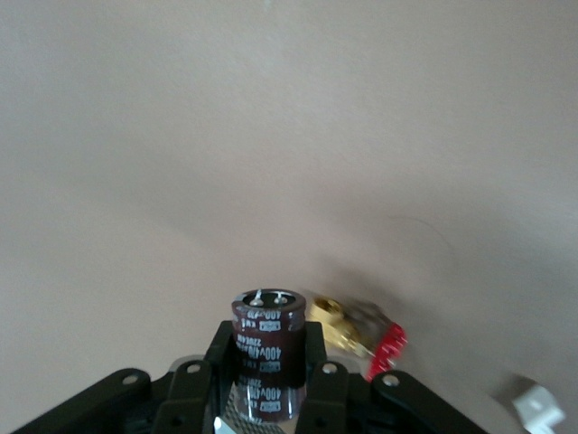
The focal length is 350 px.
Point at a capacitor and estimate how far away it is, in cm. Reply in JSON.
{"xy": [267, 316], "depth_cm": 12.8}
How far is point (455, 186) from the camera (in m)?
0.25
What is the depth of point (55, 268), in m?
0.34
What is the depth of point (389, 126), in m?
0.25
